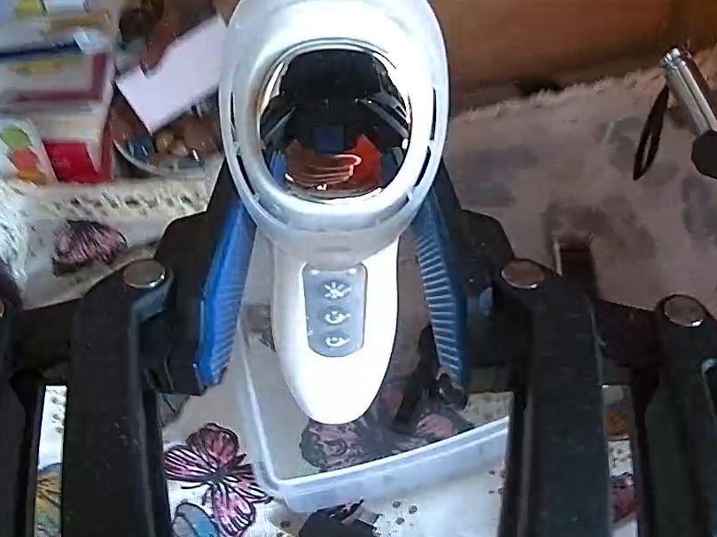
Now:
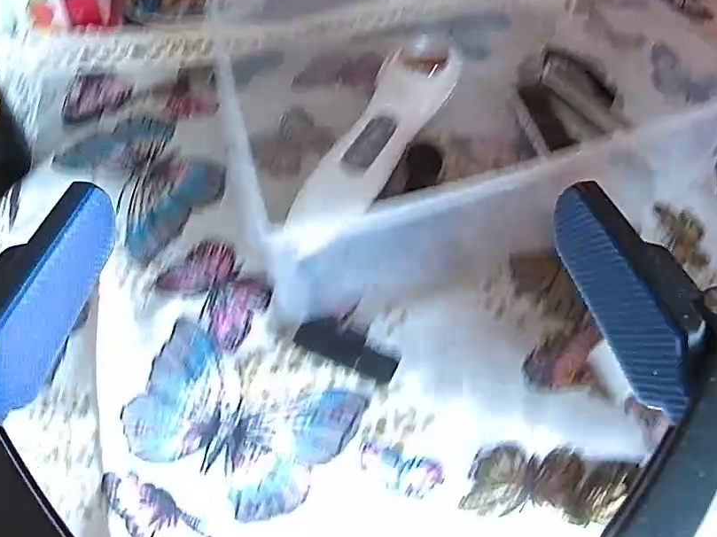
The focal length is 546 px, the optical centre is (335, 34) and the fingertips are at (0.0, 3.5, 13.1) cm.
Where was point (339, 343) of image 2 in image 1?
[345, 534]
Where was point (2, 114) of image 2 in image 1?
out of view
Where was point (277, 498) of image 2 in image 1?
out of view
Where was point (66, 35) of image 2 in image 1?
[51, 187]
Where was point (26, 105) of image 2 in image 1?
[12, 252]
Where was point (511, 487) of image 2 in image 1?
out of view
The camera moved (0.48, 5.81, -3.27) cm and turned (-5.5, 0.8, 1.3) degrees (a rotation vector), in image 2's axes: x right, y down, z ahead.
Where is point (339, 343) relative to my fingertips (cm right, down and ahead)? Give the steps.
Same point in image 1: (345, 534)
Lens distortion: too large to triangulate
Depth ≈ 20.1 cm
Right of the camera ≈ 0.2 cm
Down from the camera ≈ 12.9 cm
From the fingertips = (right, down, depth) - fingertips = (0.2, 12.9, 20.1) - (0.0, 3.5, 13.1) = (0.2, 9.4, 7.0) cm
Would closing now pinch that exact spot? no
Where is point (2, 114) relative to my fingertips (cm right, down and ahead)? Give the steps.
Same point in image 1: out of view, so can't triangulate
Depth ≈ 25.5 cm
Right of the camera ≈ -18.1 cm
Down from the camera ≈ 4.4 cm
From the fingertips = (right, down, depth) - fingertips = (-18.1, 4.4, 25.5) - (0.0, 3.5, 13.1) = (-18.1, 0.9, 12.4) cm
Would closing now pinch that exact spot? no
